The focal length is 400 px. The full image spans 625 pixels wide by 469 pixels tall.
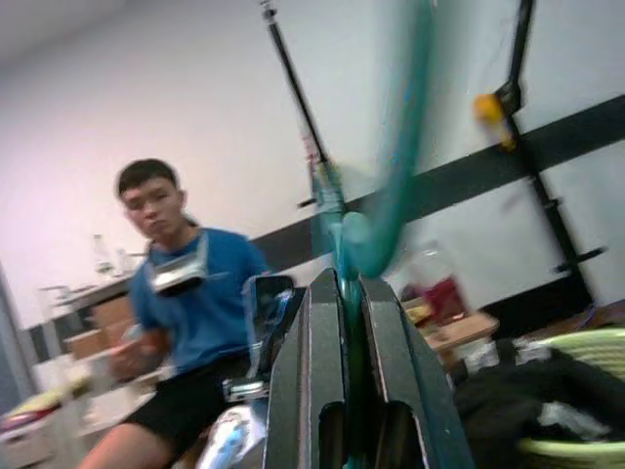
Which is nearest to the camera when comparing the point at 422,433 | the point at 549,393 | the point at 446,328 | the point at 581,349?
the point at 422,433

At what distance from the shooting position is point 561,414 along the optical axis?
0.465 meters

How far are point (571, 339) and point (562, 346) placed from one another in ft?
0.062

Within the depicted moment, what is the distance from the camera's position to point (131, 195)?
41.90 inches

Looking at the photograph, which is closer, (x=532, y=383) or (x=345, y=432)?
(x=345, y=432)

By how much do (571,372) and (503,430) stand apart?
5.51 inches

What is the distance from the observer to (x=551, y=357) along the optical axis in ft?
1.725

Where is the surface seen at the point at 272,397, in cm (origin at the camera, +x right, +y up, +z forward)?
(-0.7, -3.0, 7.1)

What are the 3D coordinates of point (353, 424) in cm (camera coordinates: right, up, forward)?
(0.7, -3.5, 7.1)

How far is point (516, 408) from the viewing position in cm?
44.7

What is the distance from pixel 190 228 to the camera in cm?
120.6

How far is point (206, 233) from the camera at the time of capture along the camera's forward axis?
1226 mm

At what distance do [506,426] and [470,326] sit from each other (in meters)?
0.708

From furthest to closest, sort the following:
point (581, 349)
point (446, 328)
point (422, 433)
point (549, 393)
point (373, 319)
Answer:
point (446, 328) > point (581, 349) > point (549, 393) > point (373, 319) > point (422, 433)

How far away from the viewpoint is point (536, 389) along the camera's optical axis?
487mm

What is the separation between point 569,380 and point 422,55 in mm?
565

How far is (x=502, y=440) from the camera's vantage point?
42.5 centimetres

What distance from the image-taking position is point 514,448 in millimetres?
425

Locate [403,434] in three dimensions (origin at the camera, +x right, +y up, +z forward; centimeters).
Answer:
(1.4, -3.3, 6.2)

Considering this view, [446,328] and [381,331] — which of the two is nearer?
[381,331]

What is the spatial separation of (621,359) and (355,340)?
2.263 feet
